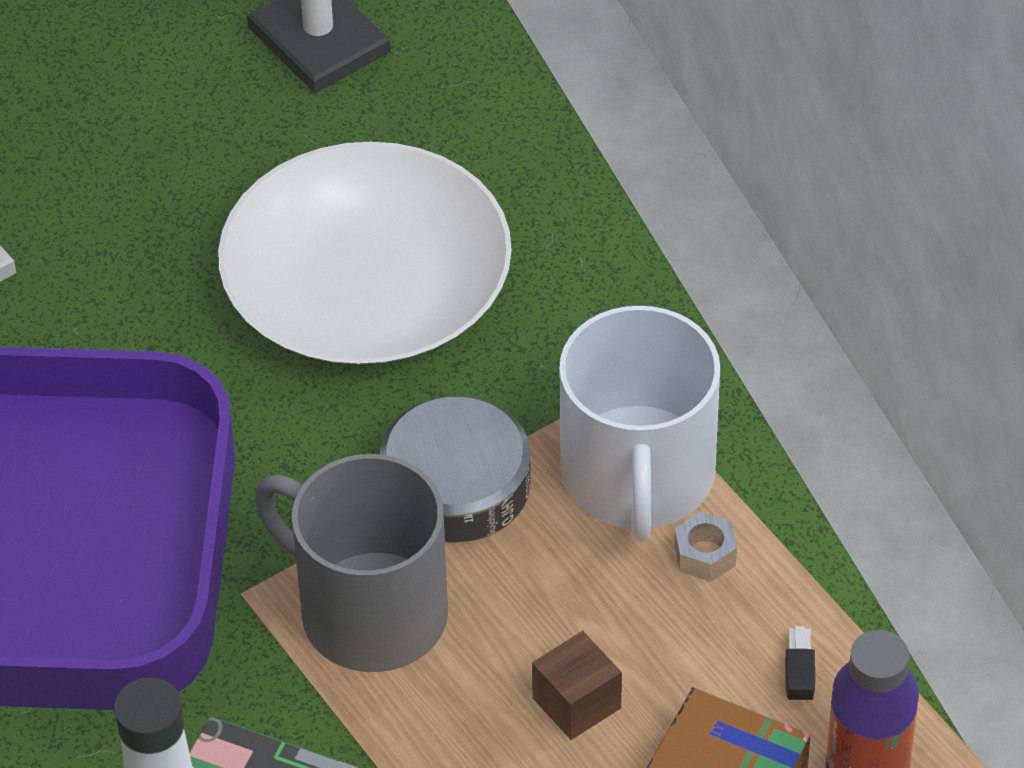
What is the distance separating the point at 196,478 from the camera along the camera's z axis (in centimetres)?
213.9

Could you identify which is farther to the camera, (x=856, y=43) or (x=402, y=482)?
(x=856, y=43)

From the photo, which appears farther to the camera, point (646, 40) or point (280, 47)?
point (646, 40)

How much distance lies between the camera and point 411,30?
236.5 cm

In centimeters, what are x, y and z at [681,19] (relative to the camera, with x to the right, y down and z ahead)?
(14.3, -30.8, 316.2)

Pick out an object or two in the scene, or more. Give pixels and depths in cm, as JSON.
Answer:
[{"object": "mug", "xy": [363, 535], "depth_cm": 208.7}, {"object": "bowl", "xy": [364, 252], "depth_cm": 224.4}]

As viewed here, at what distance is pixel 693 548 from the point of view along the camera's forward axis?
208.4 cm

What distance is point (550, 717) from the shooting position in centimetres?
203.4

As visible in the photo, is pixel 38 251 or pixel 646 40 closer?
pixel 38 251

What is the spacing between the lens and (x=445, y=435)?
2.114 meters

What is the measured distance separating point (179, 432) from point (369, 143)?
22.6 centimetres

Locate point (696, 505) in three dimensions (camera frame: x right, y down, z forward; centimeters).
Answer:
(10.5, 6.9, 212.0)

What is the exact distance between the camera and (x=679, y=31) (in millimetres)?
3178

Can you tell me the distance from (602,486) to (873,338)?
92.0 centimetres

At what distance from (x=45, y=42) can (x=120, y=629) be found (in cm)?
46.2

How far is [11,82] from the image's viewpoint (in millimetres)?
2342

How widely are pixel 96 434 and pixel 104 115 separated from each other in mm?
255

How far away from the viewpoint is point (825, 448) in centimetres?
299.0
